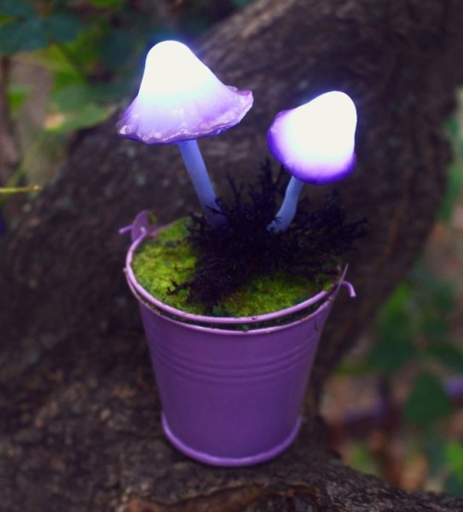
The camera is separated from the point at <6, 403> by 400 millimetres.
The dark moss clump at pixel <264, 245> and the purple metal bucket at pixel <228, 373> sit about 46 millimetres from each other.
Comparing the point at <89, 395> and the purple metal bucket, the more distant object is the point at <89, 395>.
